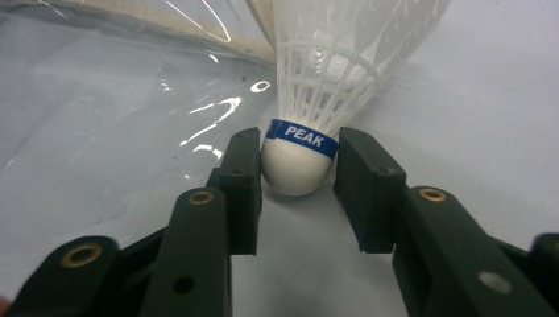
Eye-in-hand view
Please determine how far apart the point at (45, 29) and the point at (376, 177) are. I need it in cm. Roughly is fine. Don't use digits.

Twenty-one centimetres.

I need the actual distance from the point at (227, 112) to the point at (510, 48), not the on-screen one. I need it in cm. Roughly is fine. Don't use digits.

Thirteen centimetres.

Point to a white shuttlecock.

(343, 60)

